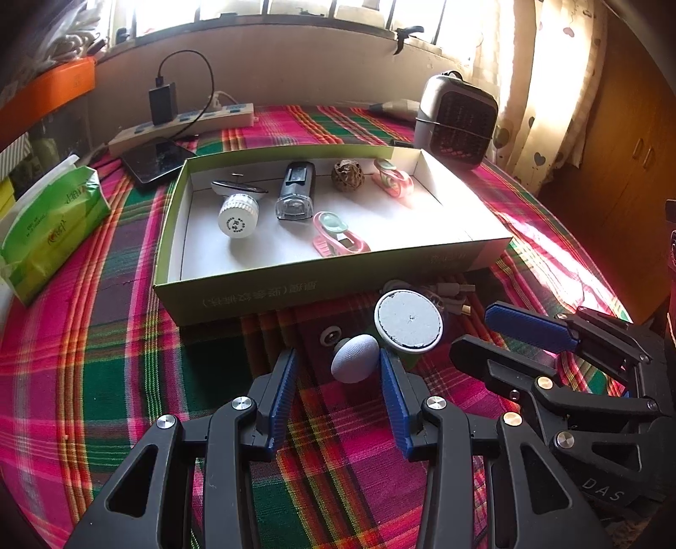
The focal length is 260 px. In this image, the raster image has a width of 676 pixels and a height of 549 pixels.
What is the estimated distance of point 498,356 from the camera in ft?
0.30

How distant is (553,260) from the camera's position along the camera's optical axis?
0.23 meters

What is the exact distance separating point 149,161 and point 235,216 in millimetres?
203

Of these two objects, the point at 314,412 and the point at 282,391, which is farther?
the point at 314,412

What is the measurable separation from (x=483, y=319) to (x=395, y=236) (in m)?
0.09

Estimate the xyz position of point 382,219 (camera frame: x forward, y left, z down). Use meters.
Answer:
(0.209, -0.037, -0.057)

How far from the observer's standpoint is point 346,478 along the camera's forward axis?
0.307 feet

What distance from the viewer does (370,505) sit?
0.09 metres

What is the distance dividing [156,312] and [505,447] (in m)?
0.18

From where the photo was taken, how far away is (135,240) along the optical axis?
16.1cm

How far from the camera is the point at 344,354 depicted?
10.6 centimetres

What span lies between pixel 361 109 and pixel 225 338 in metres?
0.56

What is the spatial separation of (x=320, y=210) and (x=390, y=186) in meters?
0.08

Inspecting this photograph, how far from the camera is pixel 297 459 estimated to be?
0.10m

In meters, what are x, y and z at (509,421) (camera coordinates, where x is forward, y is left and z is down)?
(0.061, -0.055, 0.043)

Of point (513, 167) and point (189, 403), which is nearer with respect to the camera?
point (189, 403)

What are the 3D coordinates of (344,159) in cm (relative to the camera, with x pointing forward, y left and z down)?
(21.5, -0.6, -11.5)

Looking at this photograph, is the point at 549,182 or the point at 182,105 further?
the point at 549,182

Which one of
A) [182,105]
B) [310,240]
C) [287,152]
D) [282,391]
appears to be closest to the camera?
[282,391]

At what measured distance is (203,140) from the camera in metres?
0.28

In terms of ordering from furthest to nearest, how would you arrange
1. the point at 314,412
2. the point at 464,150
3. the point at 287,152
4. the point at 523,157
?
the point at 523,157 → the point at 464,150 → the point at 287,152 → the point at 314,412

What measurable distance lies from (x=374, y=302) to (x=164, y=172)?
0.811 ft

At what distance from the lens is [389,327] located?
111mm
